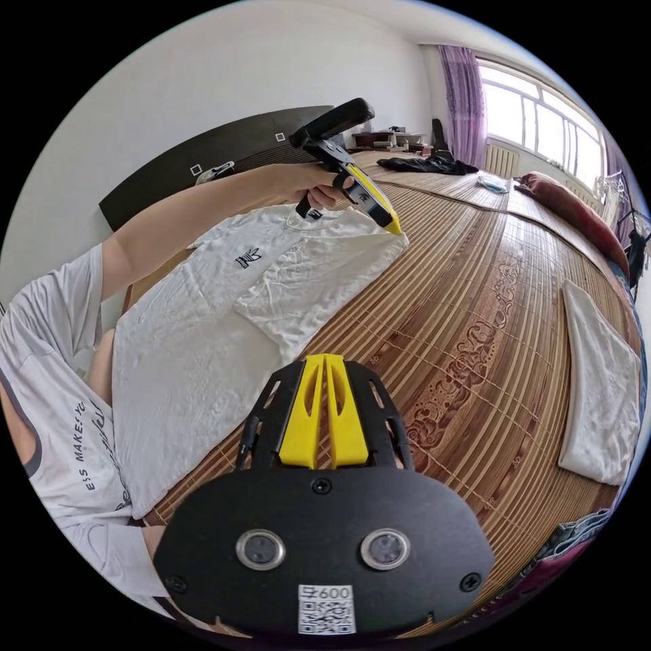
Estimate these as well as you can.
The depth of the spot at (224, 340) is 13.9 in.
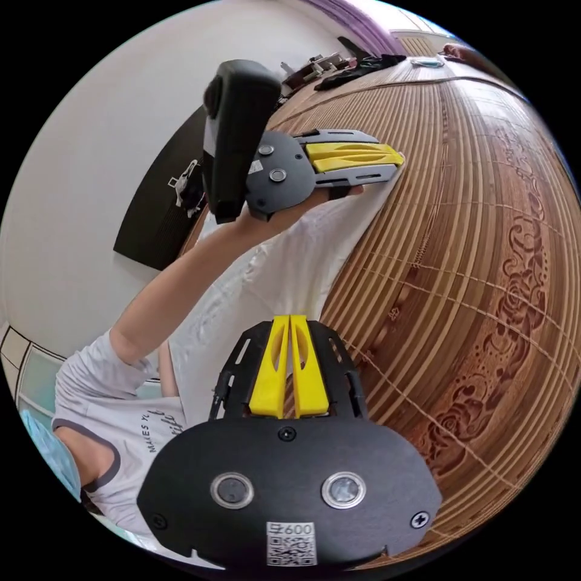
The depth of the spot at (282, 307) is 9.8 in.
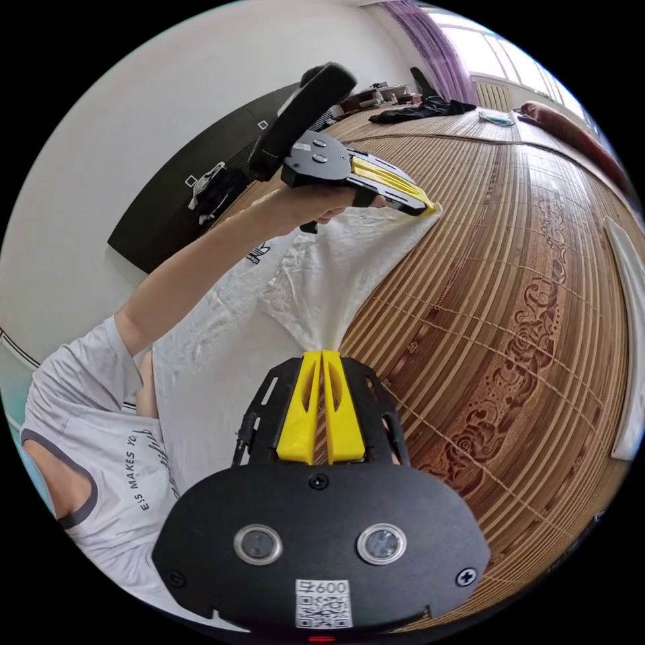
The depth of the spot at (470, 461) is 4.2 in.
